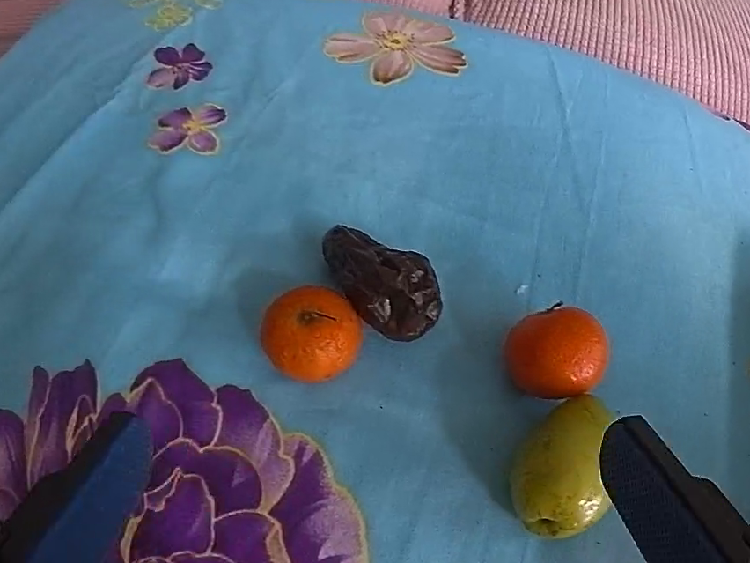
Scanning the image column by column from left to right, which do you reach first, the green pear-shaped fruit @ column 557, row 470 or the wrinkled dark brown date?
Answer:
the wrinkled dark brown date
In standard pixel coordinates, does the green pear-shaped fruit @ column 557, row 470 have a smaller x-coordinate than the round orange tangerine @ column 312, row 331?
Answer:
no
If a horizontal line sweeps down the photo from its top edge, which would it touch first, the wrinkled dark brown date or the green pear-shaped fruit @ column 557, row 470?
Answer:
the wrinkled dark brown date
